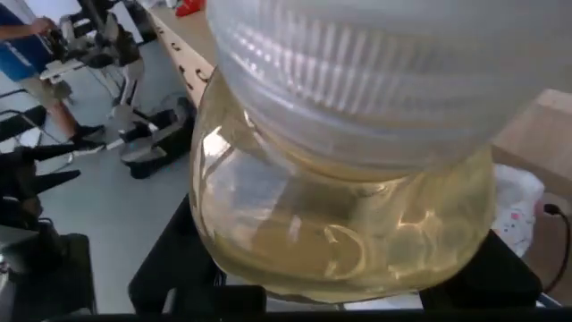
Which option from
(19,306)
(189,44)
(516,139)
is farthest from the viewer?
(189,44)

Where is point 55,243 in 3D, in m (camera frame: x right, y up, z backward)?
(-0.422, -0.154, -0.529)

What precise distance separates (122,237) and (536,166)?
1852 mm

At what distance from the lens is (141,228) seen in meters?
1.679

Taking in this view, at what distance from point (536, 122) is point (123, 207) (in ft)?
6.617

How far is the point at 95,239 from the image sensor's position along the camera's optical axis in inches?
65.70

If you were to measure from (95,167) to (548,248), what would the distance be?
258.1cm

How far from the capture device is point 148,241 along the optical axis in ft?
5.246

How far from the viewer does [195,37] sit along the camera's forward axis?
101.1cm

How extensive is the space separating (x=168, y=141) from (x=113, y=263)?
2.584 feet

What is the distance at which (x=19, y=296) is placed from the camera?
476mm

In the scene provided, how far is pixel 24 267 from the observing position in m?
0.498

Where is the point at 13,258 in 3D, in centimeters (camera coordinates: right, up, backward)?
(-45.8, -16.6, -48.6)

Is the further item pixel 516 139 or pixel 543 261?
pixel 516 139

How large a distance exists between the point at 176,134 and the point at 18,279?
58.28 inches

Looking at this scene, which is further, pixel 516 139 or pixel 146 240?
pixel 146 240

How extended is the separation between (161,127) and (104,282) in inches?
39.30

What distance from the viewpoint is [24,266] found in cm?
49.7

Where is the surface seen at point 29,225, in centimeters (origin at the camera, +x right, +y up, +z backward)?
(-44.0, -11.3, -49.6)

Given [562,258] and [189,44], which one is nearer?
[562,258]

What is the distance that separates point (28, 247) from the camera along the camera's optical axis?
49.0 centimetres

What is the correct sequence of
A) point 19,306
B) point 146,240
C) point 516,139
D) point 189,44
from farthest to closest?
point 146,240, point 189,44, point 516,139, point 19,306

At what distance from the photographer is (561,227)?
0.513m
